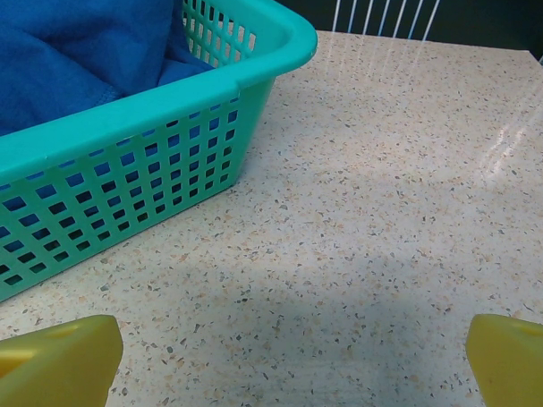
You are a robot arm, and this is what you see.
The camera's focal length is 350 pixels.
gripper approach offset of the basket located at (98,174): 6.8 centimeters
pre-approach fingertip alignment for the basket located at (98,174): Left 8.1 centimeters and up 1.8 centimeters
